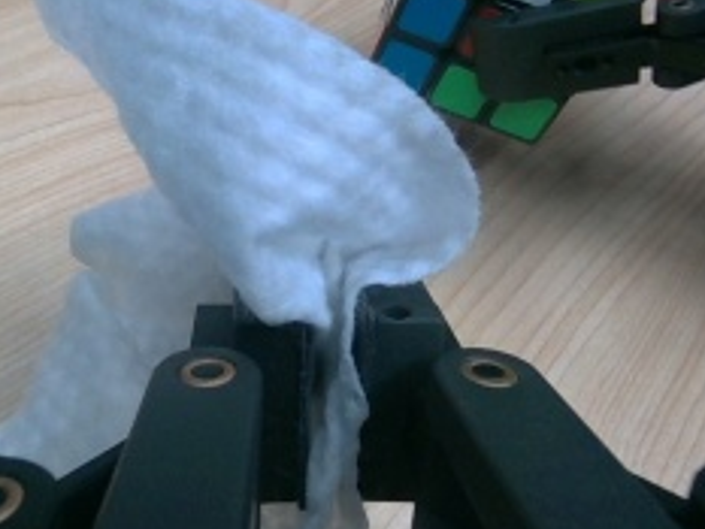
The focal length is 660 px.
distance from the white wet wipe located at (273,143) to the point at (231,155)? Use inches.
approx. 0.2 in
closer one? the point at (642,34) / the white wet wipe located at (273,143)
the white wet wipe located at (273,143)
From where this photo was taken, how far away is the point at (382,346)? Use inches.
approx. 3.1 in
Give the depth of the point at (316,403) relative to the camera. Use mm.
approx. 86 mm
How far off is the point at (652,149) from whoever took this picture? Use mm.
approx. 280 mm
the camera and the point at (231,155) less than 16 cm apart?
yes
